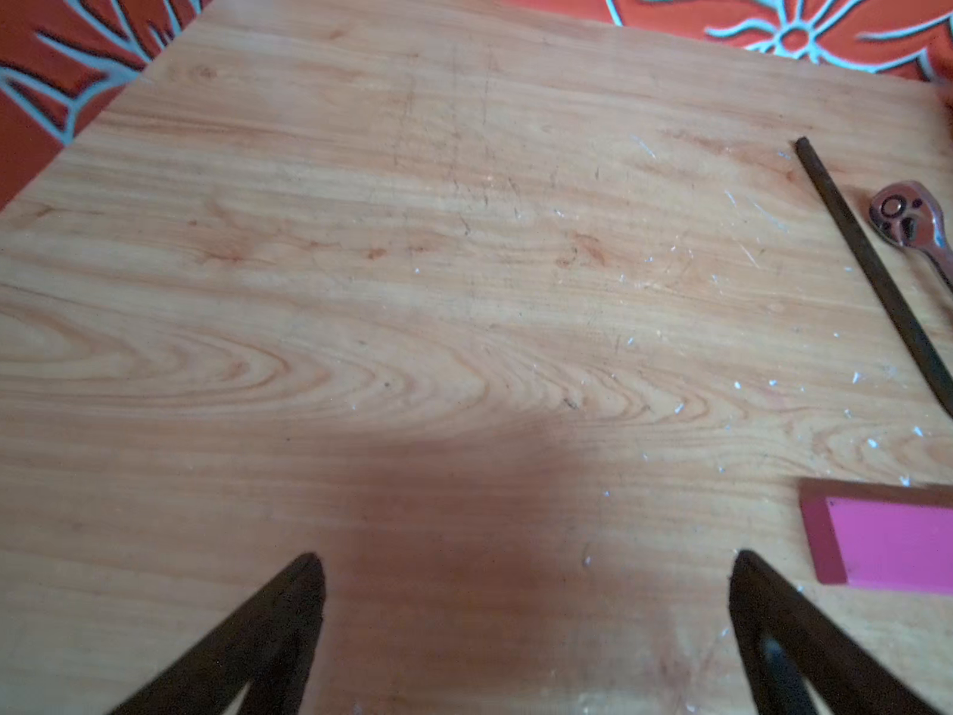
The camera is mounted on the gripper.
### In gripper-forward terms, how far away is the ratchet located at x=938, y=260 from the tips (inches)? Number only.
6

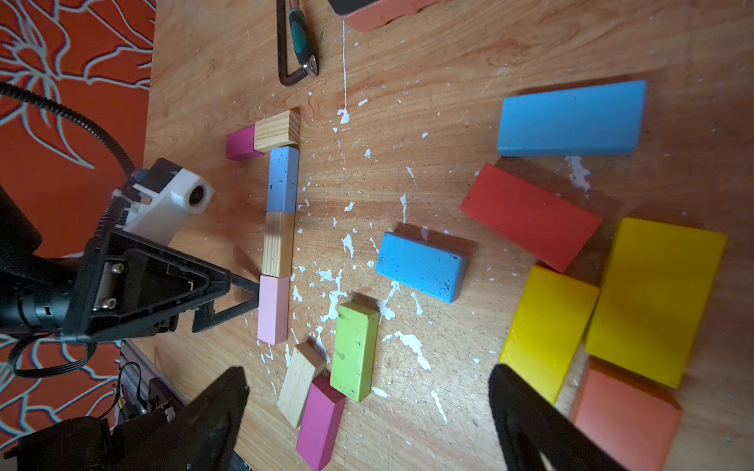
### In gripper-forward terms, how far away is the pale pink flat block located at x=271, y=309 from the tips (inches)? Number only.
5

